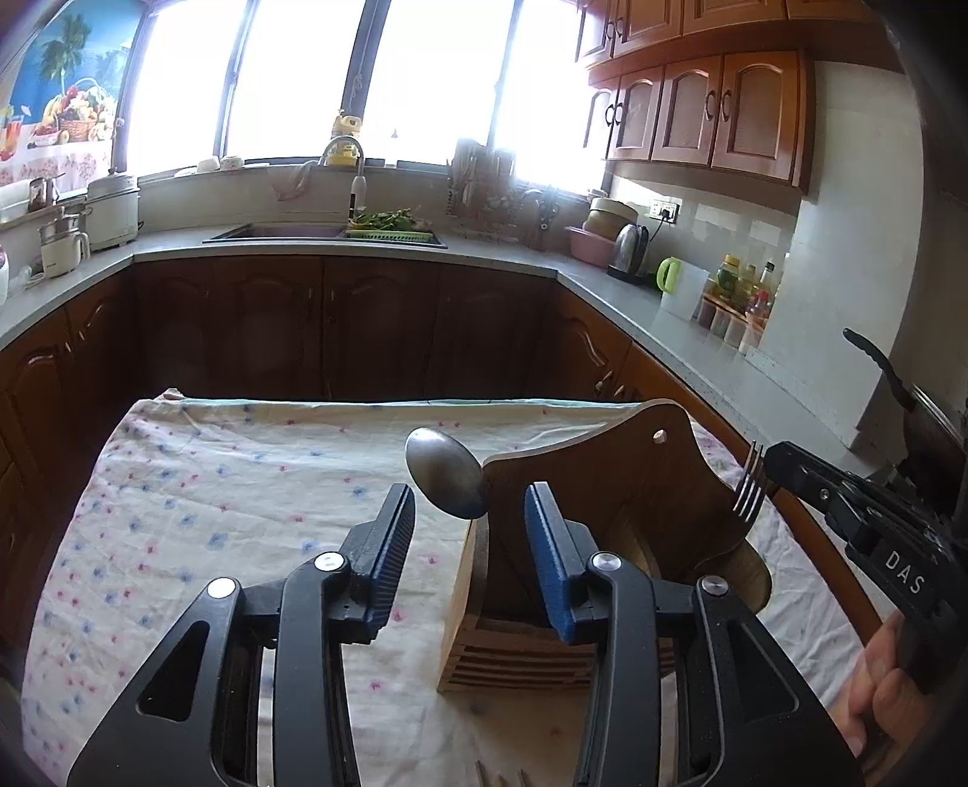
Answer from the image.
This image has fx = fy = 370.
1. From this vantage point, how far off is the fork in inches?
5.6 in
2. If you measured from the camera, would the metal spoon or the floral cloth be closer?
the metal spoon
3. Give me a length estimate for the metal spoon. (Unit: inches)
1.4 in
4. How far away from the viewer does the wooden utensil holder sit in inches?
6.1 in
